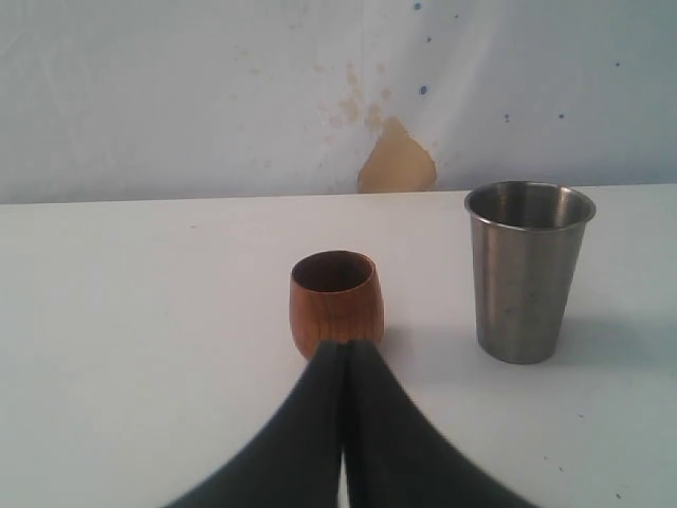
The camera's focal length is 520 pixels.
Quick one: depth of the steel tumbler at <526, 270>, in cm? Roughly 35.7 cm.
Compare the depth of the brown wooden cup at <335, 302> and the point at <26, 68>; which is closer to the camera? The brown wooden cup at <335, 302>.
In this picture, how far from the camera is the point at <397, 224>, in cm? Roughly 66.5 cm.
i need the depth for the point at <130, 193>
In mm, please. Roughly 834 mm.
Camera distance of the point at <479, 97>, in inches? Roughly 28.3 in.
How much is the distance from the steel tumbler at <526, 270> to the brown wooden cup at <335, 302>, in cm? Roughly 13.5 cm.
